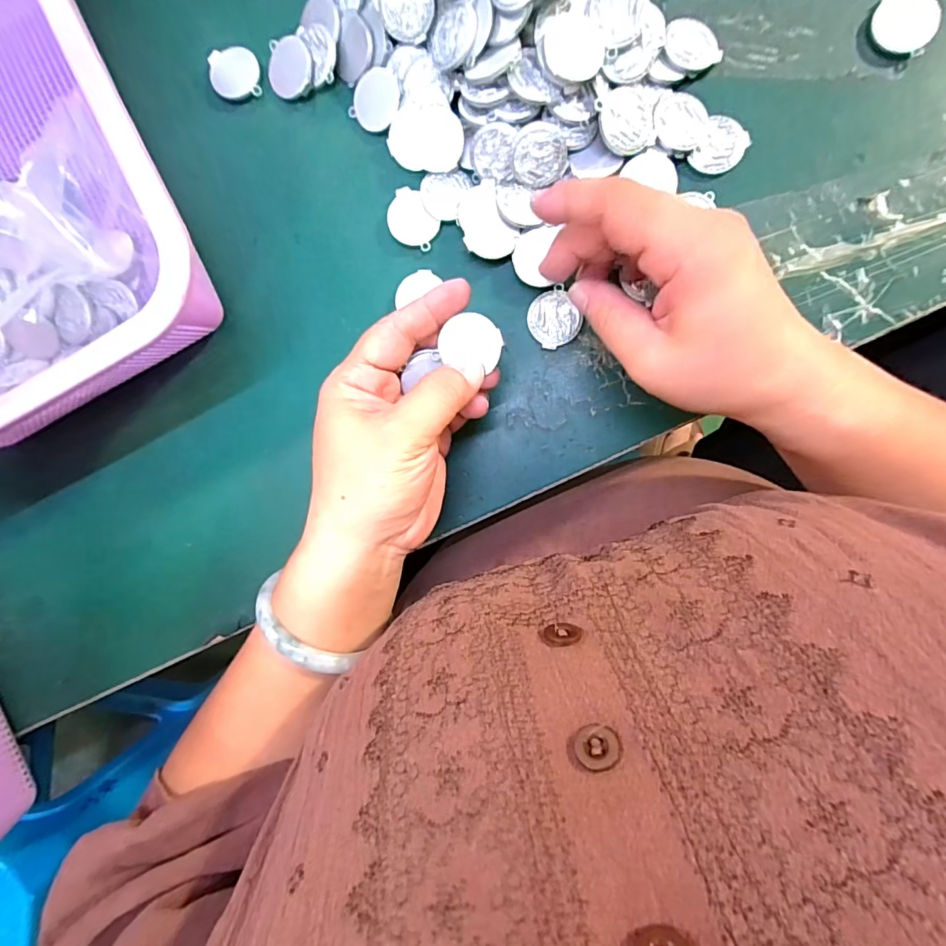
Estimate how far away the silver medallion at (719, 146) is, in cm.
25.4
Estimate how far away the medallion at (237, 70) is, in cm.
28.5
